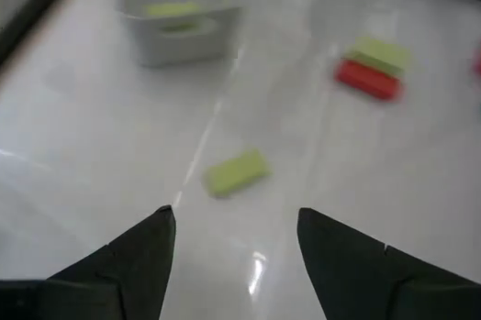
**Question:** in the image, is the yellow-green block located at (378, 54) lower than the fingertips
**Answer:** No.

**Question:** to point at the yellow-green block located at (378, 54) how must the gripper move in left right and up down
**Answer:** Approximately 18.2 cm to the right and 6.3 cm up.

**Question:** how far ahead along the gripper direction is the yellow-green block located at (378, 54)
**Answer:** I'd say 26.9 cm.

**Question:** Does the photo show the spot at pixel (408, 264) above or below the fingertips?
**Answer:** In the photo, the spot at pixel (408, 264) is below the fingertips.

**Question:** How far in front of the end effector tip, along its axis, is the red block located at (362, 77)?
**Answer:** About 26.6 cm.

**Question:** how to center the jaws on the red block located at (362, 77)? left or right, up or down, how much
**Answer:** Shift it 16.6 cm to the right and 3.7 cm up.

